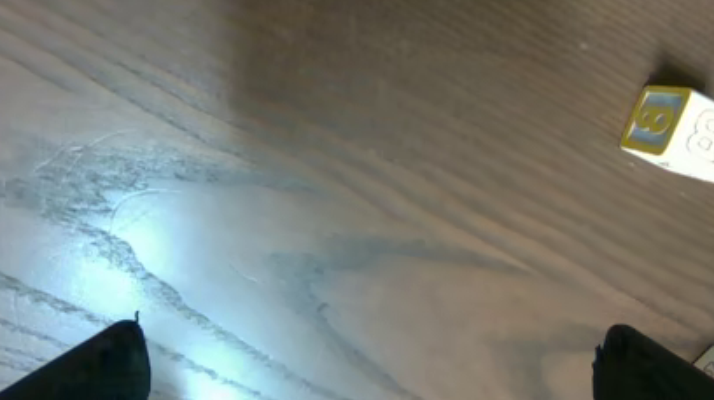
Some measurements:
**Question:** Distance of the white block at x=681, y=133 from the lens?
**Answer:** About 223 mm

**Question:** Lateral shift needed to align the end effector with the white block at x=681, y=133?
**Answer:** 122 mm to the right

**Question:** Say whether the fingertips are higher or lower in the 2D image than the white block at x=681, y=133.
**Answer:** Lower

